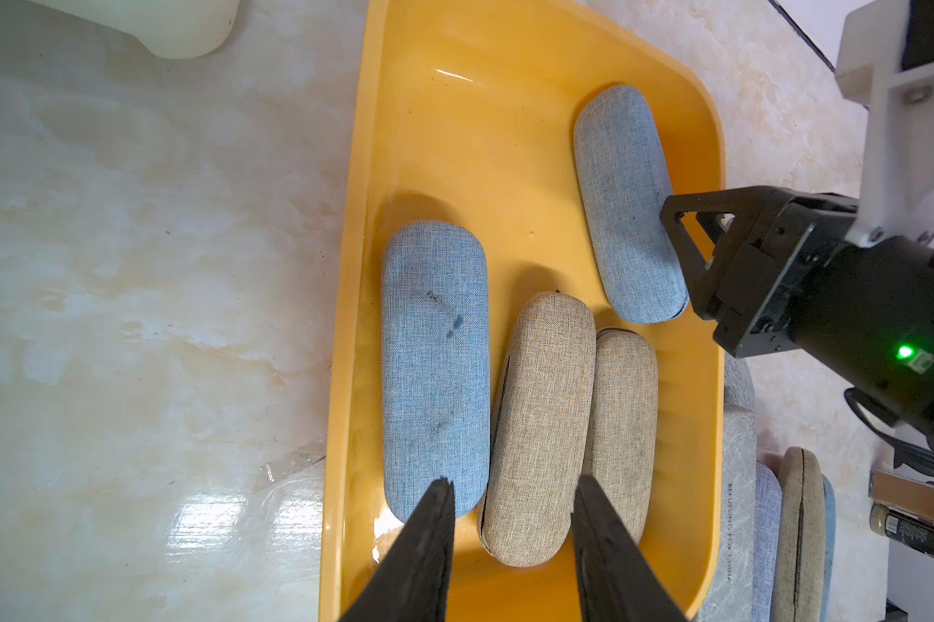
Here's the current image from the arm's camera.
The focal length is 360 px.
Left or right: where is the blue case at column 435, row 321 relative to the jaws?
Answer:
left
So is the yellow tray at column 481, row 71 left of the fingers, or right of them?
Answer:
left
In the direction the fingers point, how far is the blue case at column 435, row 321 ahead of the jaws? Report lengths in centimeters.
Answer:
10.3 centimeters
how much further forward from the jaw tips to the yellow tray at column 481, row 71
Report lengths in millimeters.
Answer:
213 millimeters
